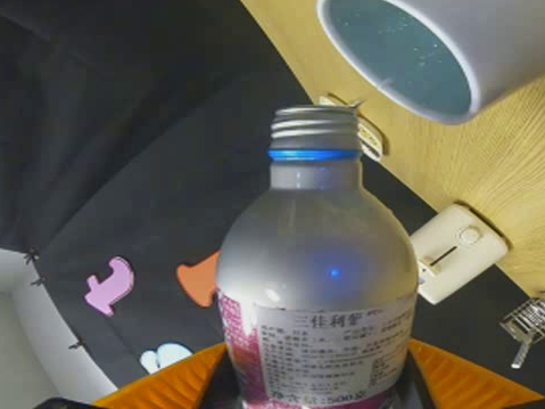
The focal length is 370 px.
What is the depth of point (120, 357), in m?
1.06
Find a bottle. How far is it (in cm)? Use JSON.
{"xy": [319, 260], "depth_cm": 9.3}
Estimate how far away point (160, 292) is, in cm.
104.4
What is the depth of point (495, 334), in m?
0.82
